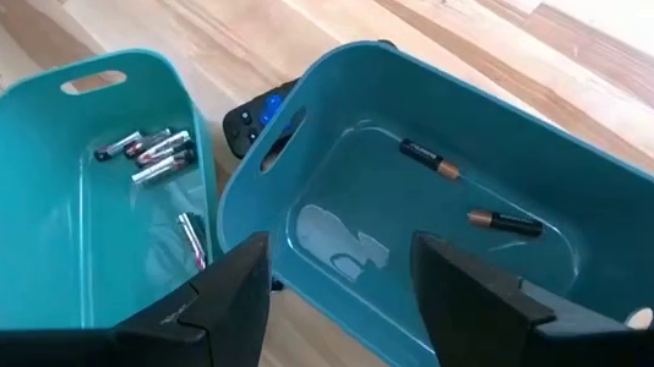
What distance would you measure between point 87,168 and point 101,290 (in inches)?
3.98

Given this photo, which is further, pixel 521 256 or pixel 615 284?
pixel 521 256

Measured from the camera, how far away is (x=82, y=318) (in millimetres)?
291

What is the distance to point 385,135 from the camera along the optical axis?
28.7cm

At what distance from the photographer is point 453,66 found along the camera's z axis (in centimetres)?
29.5

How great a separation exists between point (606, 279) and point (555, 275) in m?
0.027

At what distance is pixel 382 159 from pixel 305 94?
8.1cm

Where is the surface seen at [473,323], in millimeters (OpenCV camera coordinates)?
(27, 26, 76)

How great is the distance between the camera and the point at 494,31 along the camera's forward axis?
0.297 metres

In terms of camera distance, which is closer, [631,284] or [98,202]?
[631,284]

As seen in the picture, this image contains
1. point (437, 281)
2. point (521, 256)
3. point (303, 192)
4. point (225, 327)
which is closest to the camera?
point (225, 327)

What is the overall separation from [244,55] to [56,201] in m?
0.189

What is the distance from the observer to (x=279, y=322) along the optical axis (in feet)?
0.894

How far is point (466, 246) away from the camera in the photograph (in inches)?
10.33

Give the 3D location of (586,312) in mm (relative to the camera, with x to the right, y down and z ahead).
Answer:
(42, 21, 67)

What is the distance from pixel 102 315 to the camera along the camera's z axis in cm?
29.0

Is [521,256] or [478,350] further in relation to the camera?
[521,256]

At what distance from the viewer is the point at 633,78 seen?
0.274m

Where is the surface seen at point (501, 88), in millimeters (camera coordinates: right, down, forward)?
(123, -67, 287)

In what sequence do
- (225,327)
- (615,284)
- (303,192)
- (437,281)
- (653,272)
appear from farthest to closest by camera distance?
(303,192)
(615,284)
(653,272)
(437,281)
(225,327)

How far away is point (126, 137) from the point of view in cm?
31.9

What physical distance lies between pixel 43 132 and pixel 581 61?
0.391 meters

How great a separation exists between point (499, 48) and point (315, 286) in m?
0.216
